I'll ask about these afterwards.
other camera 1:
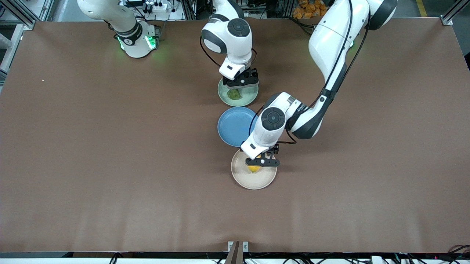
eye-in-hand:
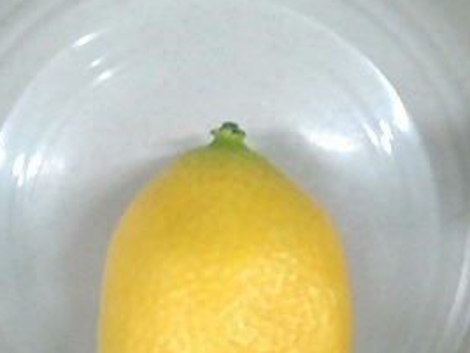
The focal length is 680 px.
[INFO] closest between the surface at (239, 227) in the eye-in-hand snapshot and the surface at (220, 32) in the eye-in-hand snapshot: The surface at (239, 227) in the eye-in-hand snapshot
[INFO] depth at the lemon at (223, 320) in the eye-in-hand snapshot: 14.1 cm
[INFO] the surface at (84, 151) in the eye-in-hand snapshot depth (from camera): 19.6 cm
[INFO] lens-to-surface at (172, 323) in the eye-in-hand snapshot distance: 14.2 cm
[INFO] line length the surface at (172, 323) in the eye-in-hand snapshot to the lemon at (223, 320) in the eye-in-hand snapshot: 1.1 cm
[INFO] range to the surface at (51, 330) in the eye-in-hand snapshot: 19.6 cm
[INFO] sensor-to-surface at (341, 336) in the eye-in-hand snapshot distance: 15.1 cm
